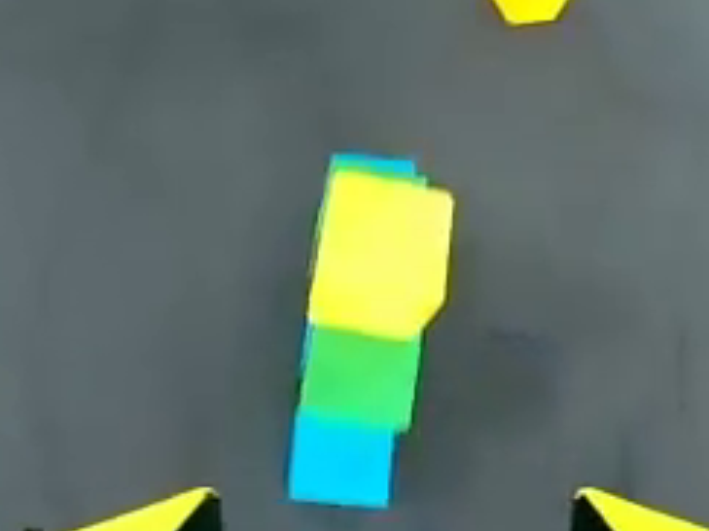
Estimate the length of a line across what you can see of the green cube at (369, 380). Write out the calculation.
Real span ≈ 3.0 cm
Edges: (304, 371), (416, 387)
Span in pixels = √((416 − 304)² + (387 − 371)²) = 113 px
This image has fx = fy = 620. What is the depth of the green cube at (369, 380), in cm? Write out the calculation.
Distance from the camera = focal length × real span ÷ span in pixels = 620 × 3.0 ÷ 113 = 16.5 cm
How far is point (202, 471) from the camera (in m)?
0.20
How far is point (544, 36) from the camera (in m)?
0.31
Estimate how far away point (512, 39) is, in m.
0.30
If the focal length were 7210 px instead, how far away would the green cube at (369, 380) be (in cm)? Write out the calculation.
Distance from the camera = focal length × real span ÷ span in pixels = 7210 × 3.0 ÷ 113 = 191.4 cm
